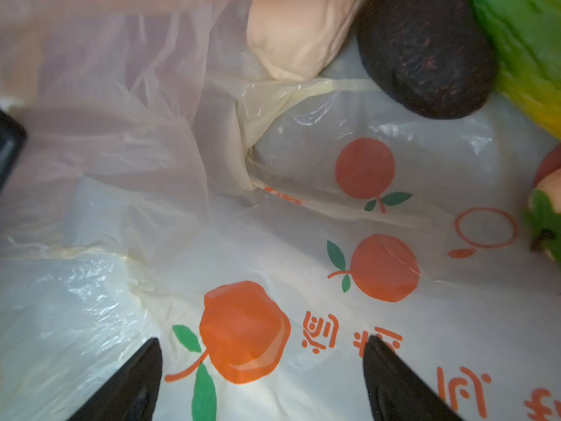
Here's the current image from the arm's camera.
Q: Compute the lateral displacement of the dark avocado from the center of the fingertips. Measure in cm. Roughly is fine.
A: right by 9 cm
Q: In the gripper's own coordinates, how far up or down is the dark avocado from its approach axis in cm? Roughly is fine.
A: up by 10 cm
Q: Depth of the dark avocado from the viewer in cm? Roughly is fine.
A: 14 cm
